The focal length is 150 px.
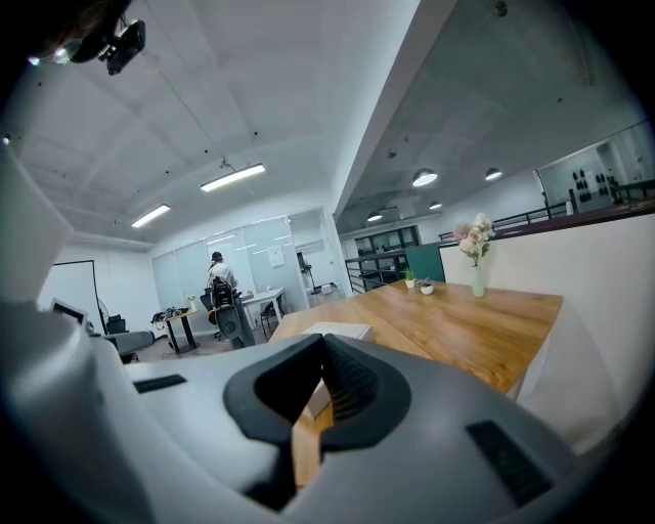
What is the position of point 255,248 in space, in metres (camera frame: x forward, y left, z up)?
(3.485, 1.671, 0.244)

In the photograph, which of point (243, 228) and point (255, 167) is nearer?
point (255, 167)

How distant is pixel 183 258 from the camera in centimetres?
330.7

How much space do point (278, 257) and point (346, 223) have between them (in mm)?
2721

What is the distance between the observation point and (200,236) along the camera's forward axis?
132.47 inches

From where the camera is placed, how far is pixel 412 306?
638 millimetres

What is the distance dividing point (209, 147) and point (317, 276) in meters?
5.048

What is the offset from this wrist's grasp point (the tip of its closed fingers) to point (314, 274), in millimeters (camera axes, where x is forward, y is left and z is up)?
(5745, 414, -570)

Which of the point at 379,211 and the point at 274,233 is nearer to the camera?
the point at 274,233

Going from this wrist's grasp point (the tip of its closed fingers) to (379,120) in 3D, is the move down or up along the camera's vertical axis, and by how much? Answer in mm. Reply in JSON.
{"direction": "up", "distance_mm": 1304}

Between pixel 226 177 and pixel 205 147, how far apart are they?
105.1 cm

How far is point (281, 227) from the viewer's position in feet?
11.714

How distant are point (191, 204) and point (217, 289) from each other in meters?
3.197

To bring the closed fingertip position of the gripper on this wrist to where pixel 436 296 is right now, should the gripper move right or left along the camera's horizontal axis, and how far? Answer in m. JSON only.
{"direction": "right", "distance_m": 0.543}

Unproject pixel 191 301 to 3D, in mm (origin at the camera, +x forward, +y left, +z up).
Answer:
(2725, 2954, -950)

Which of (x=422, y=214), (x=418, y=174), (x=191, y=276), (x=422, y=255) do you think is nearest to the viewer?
(x=422, y=255)

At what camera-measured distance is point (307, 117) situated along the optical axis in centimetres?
227.9

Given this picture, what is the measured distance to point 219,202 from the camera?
3421 mm

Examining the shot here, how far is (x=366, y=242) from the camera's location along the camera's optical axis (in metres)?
5.303

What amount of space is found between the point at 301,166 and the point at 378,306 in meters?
3.764

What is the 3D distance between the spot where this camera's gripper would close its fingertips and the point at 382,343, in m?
0.454

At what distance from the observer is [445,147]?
117.14 inches

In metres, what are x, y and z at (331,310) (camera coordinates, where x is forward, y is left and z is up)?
(0.950, -0.034, -0.331)

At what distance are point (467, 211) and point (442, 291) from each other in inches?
227.34

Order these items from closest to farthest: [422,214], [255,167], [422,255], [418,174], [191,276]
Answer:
[422,255] < [255,167] < [418,174] < [191,276] < [422,214]

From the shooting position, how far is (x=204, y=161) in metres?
2.379

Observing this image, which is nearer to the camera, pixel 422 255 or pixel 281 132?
pixel 422 255
